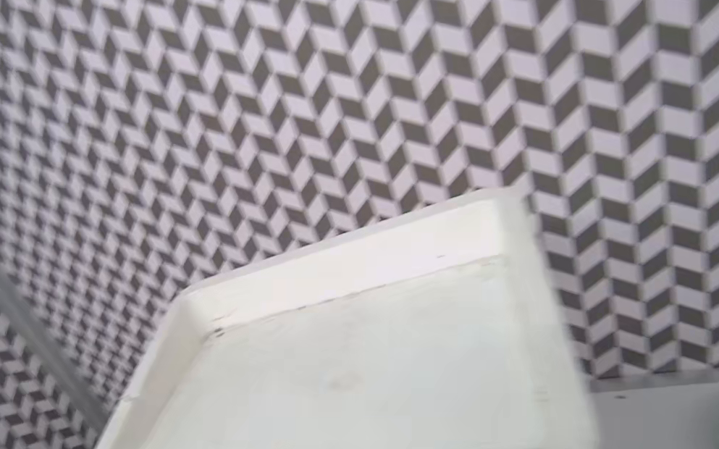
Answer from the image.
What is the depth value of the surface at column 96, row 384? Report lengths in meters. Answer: The camera is 0.721 m from the surface at column 96, row 384.
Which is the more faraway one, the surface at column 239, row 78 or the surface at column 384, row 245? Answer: Farther: the surface at column 239, row 78
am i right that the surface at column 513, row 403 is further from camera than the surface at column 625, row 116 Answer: no
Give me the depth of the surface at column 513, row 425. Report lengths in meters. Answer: About 0.205 m.
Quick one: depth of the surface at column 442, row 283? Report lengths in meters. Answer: That's 0.327 m.
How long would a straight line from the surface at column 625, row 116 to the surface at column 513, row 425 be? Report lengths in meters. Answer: My estimate is 0.327 m.
